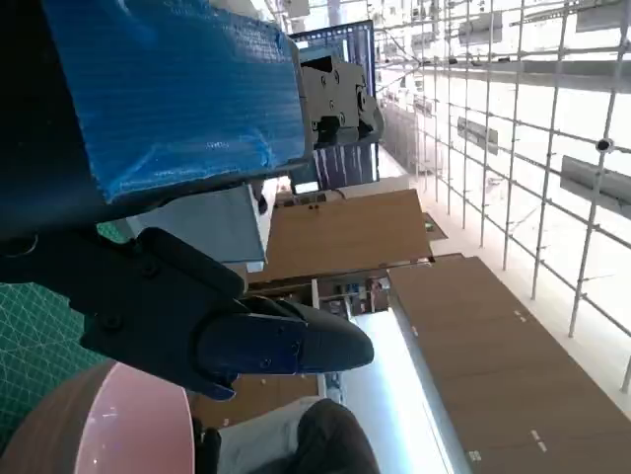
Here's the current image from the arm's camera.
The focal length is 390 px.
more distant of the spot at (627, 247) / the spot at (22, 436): spot at (627, 247)
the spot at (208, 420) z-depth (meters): 2.3
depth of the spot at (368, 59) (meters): 1.2
